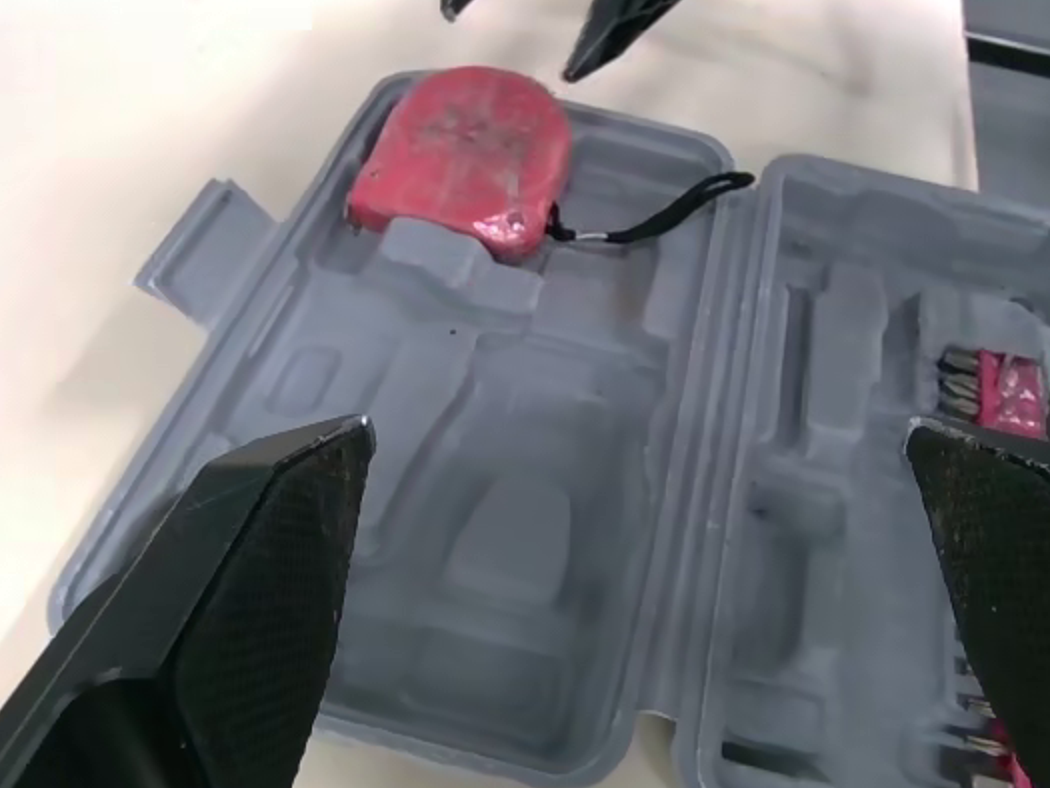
The pink tape measure has a width of 6.0 cm.
In camera coordinates, the pink tape measure has a depth of 24.3 cm.
